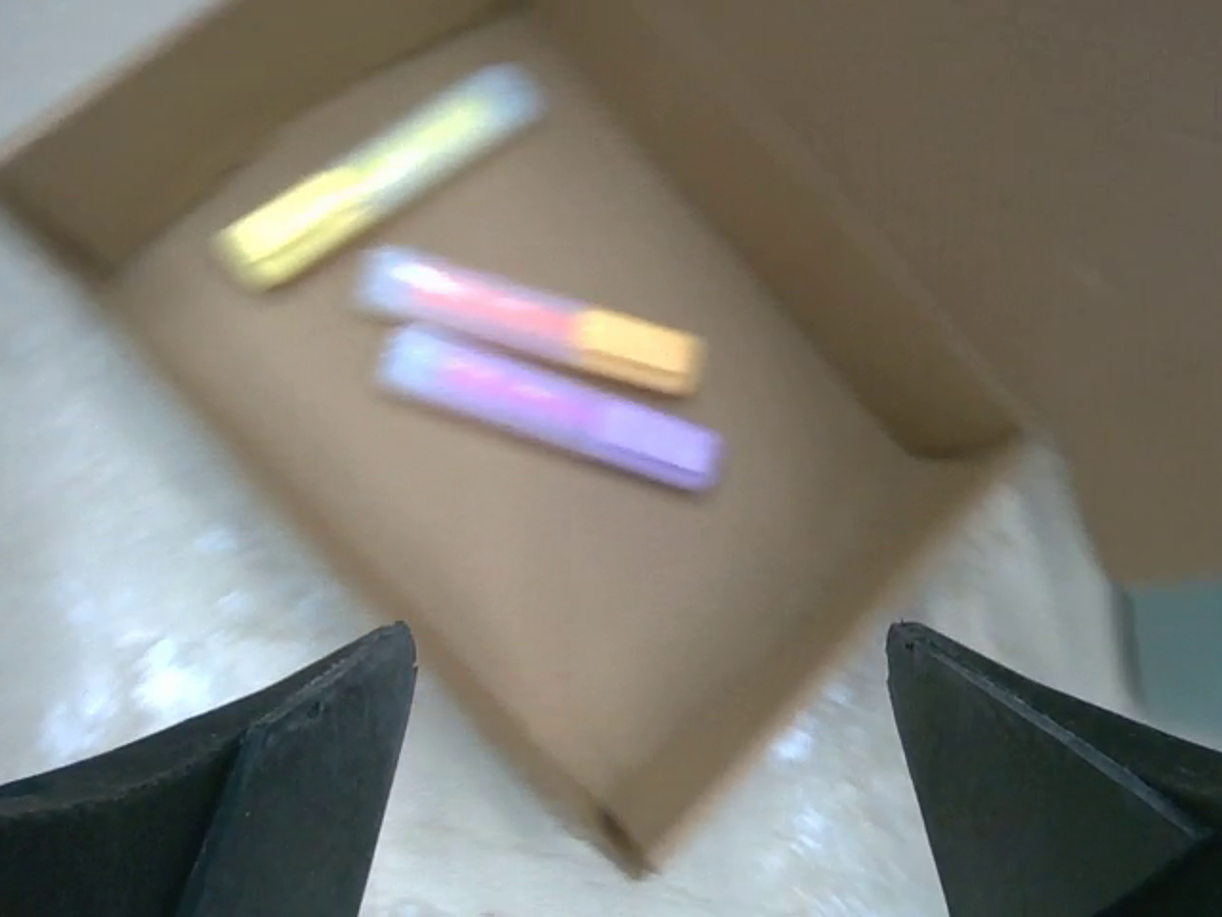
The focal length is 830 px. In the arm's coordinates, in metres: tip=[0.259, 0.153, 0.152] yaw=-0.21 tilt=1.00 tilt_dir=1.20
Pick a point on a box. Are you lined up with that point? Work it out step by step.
Box: at (1003, 224)
Where the gripper would land if lowered vertically: (552, 611)
Error right in the picture ≈ 0.106 m
Error up in the picture ≈ 0.103 m
Picture right, in the arm's axes = (cos(yaw), sin(yaw)) = (cos(-0.21), sin(-0.21)) = (0.978, -0.208)
Picture up, in the arm's axes = (-sin(yaw), cos(yaw)) = (0.208, 0.978)
Move = error right * picture right + error up * picture up = 0.106 * (0.978, -0.208) + 0.103 * (0.208, 0.978) = (0.125, 0.079) m
New position = tip + move = (0.259, 0.153) + (0.125, 0.079) = (0.384, 0.232) m
Length of the move = sqrt(0.125^2 + 0.079^2) = 0.148 m
Lined up (within 0.02 m)? 0.148 >= 0.02, so no
